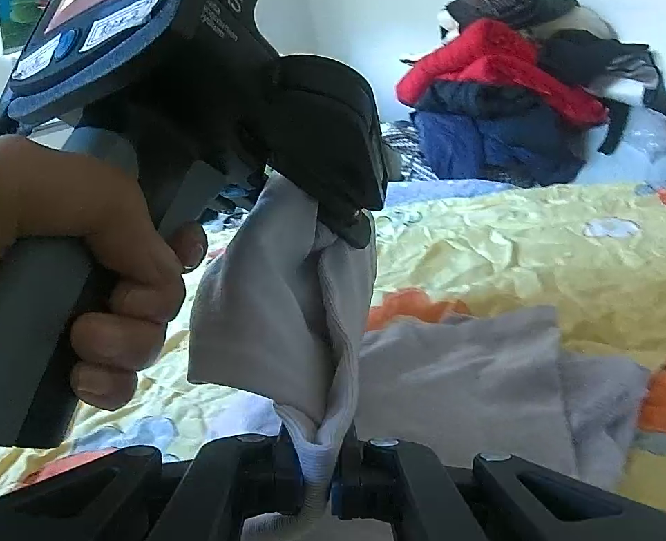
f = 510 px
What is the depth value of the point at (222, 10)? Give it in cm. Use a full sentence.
The estimated depth of the point at (222, 10) from the camera is 13 cm.
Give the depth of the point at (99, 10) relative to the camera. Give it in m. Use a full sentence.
The camera is separated from the point at (99, 10) by 0.13 m.
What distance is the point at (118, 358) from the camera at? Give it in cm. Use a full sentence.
The point at (118, 358) appears at a camera distance of 13 cm.
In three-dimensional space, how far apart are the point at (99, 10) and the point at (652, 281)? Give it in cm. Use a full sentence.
The point at (99, 10) and the point at (652, 281) are 40 cm apart.
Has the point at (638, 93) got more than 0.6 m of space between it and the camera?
Yes
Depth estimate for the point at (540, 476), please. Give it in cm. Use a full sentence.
The point at (540, 476) lies at roughly 8 cm from the camera.
